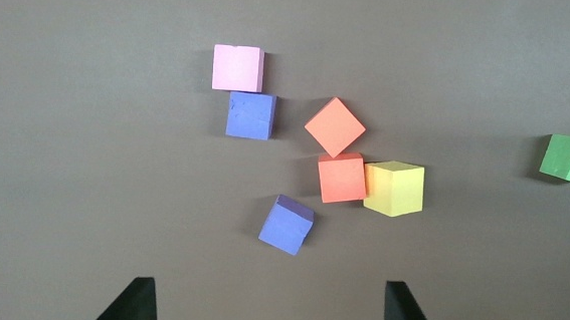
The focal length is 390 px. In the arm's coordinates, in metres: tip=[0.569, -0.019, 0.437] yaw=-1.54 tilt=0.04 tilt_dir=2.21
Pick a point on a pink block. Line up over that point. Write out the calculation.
Pink block: pixel (237, 66)
Going straight down, the gripper lands at: (299, 161)
Gap right in the image ≈ -0.081 m
Gap up in the image ≈ 0.140 m
Image right, in the arm's axes = (cos(yaw), sin(yaw)) = (cos(-1.54), sin(-1.54)) = (0.031, -1.000)
Image up, in the arm's axes = (-sin(yaw), cos(yaw)) = (1.000, 0.031)
Move = gap right × image right + gap up × image up = -0.081 × (0.031, -1.000) + 0.140 × (1.000, 0.031) = (0.137, 0.085) m
New position = tip + move = (0.569, -0.019) + (0.137, 0.085) = (0.706, 0.066) m
Distance to move = √(0.137² + 0.085²) = 0.161 m
Lined up already (within 0.02 m)? 0.161 ≥ 0.02, so no
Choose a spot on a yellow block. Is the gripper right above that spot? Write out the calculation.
Yellow block: pixel (394, 182)
Going straight down, the gripper lands at: (299, 161)
Gap right in the image ≈ 0.129 m
Gap up in the image ≈ -0.018 m
Image right, in the arm's axes = (cos(yaw), sin(yaw)) = (cos(-1.54), sin(-1.54)) = (0.031, -1.000)
Image up, in the arm's axes = (-sin(yaw), cos(yaw)) = (1.000, 0.031)
Move = gap right × image right + gap up × image up = 0.129 × (0.031, -1.000) + (-0.018) × (1.000, 0.031) = (-0.014, -0.130) m
New position = tip + move = (0.569, -0.019) + (-0.014, -0.130) = (0.555, -0.149) m
Distance to move = √((-0.014)² + (-0.130)²) = 0.131 m
Lined up (within 0.02 m)? 0.131 ≥ 0.02, so no
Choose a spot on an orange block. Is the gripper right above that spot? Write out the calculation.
Orange block: pixel (334, 126)
Going straight down, the gripper lands at: (299, 161)
Gap right in the image ≈ 0.050 m
Gap up in the image ≈ 0.055 m
Image right, in the arm's axes = (cos(yaw), sin(yaw)) = (cos(-1.54), sin(-1.54)) = (0.031, -1.000)
Image up, in the arm's axes = (-sin(yaw), cos(yaw)) = (1.000, 0.031)
Move = gap right × image right + gap up × image up = 0.050 × (0.031, -1.000) + 0.055 × (1.000, 0.031) = (0.057, -0.048) m
New position = tip + move = (0.569, -0.019) + (0.057, -0.048) = (0.626, -0.067) m
Distance to move = √(0.057² + (-0.048)²) = 0.075 m
Lined up (within 0.02 m)? 0.075 ≥ 0.02, so no
